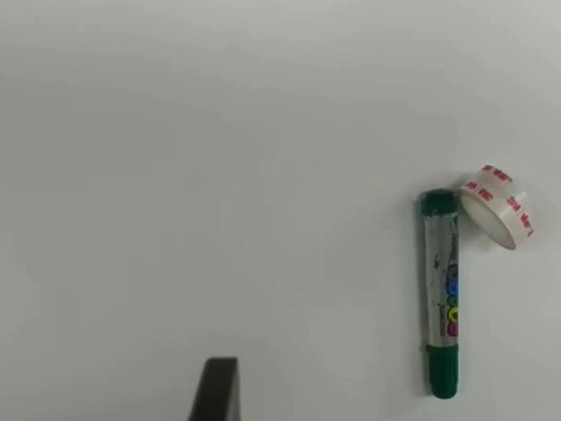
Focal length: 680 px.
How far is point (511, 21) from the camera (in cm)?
36.2
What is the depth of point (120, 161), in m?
0.340
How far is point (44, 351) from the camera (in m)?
0.355
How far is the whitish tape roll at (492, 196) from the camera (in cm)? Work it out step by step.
Real size: about 4.1 cm
Edge pixels: (472, 177), (526, 238)
Apparent size = sqrt((526 - 472)^2 + (238 - 177)^2) = 81 px
Depth = focal length * real size / apparent size = 680 * 4.1 / 81 = 34.4 cm
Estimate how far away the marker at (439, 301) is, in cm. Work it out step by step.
Real size: about 12.0 cm
Edge pixels: (439, 189), (440, 398)
Apparent size = sqrt((440 - 439)^2 + (398 - 189)^2) = 209 px
Depth = focal length * real size / apparent size = 680 * 12.0 / 209 = 39.0 cm
